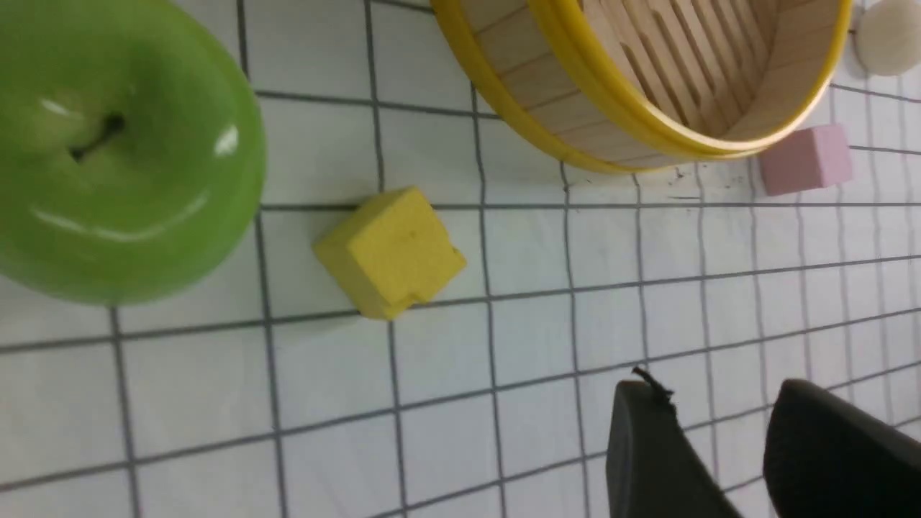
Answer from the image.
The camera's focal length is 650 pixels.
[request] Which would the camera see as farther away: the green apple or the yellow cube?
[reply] The yellow cube.
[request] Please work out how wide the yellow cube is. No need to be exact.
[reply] Around 46 millimetres.
